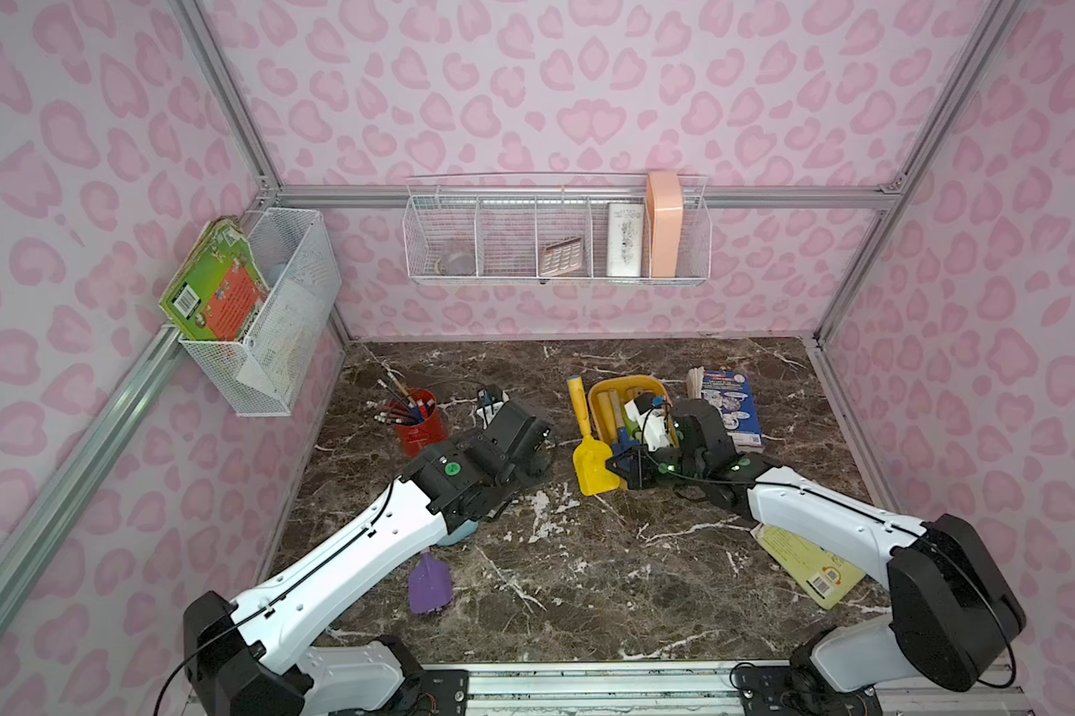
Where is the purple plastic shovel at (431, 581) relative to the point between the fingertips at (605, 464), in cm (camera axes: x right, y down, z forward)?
-29.7, 20.4, 1.6
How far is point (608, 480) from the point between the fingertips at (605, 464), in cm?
2.7
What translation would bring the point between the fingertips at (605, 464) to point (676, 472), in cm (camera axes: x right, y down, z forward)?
9.5, -0.7, -10.9
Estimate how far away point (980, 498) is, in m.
0.833
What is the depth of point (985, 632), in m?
0.437
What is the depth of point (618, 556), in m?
0.890
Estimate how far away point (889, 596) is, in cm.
45.8
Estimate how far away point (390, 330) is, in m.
1.266
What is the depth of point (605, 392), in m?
1.048
